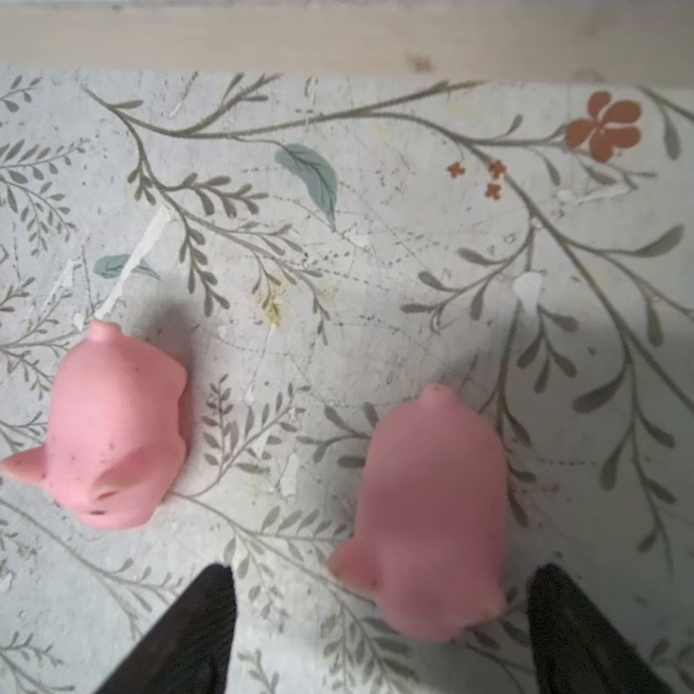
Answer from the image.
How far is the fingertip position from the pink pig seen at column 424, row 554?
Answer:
around 1.5 centimeters
